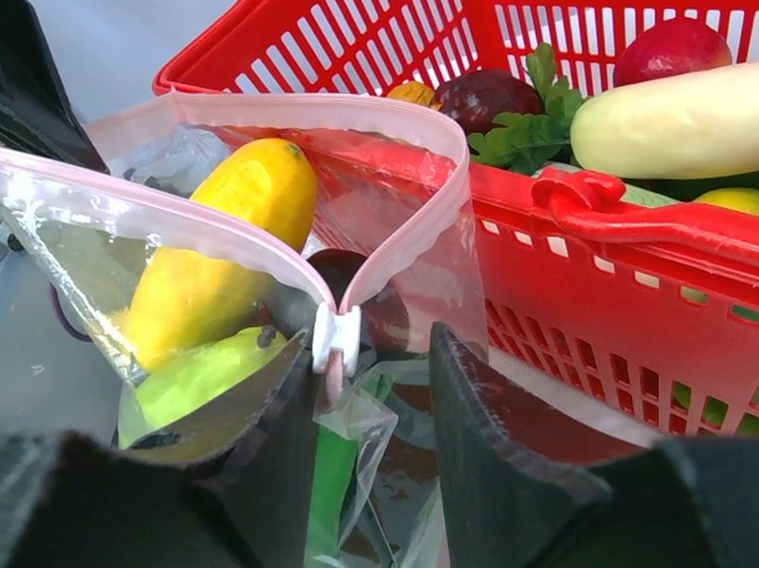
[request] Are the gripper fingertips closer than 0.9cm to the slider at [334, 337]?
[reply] No.
